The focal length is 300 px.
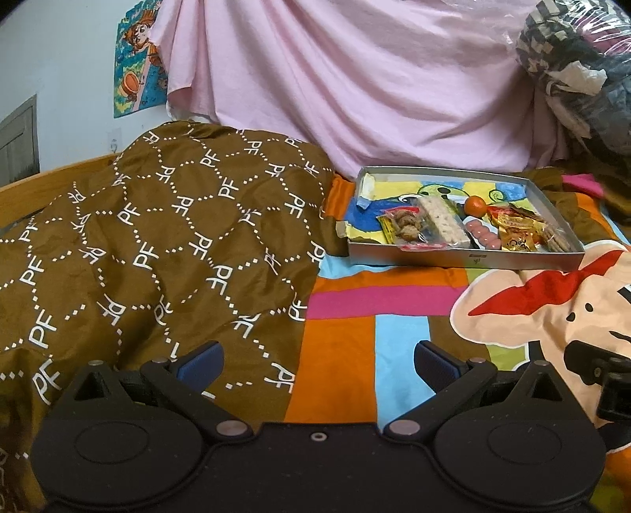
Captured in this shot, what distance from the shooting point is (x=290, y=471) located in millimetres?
48

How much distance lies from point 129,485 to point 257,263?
288 millimetres

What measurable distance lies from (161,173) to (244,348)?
299 millimetres

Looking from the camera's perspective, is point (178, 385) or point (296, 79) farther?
point (296, 79)

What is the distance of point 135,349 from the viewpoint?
0.226 metres

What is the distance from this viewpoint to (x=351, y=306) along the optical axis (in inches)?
12.71

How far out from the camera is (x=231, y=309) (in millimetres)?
287

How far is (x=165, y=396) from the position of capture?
0.233ft

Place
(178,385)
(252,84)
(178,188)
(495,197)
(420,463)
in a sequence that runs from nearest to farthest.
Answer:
(420,463), (178,385), (178,188), (495,197), (252,84)

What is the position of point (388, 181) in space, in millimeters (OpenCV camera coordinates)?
(134, -174, 538)

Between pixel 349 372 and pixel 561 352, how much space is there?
0.237 meters

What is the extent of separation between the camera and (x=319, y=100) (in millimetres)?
533

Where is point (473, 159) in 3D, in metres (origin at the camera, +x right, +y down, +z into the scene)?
(0.329, -0.241, 0.536)

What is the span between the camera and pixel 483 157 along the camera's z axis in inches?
21.00

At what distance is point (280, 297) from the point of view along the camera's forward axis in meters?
0.306

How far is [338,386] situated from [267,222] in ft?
0.714

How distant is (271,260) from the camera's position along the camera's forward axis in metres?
0.339

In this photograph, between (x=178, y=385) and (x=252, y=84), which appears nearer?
(x=178, y=385)

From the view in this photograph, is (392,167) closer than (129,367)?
No

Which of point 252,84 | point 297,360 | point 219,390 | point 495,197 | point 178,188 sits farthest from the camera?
point 252,84

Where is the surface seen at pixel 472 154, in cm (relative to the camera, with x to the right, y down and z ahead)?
(33.0, -25.4, 53.8)

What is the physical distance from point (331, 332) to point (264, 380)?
0.094 m

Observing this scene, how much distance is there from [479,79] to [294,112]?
0.436m
